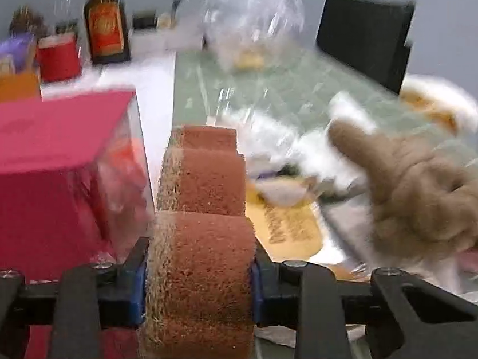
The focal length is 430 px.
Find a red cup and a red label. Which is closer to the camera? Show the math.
Red cup: pixel (58, 53), depth ≈ 83.8 cm
Red label: pixel (106, 32), depth ≈ 93.7 cm
Depths: 83.8 < 93.7
Closer to the camera: red cup
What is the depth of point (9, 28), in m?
1.07
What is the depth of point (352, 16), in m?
0.81
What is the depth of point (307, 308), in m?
0.08
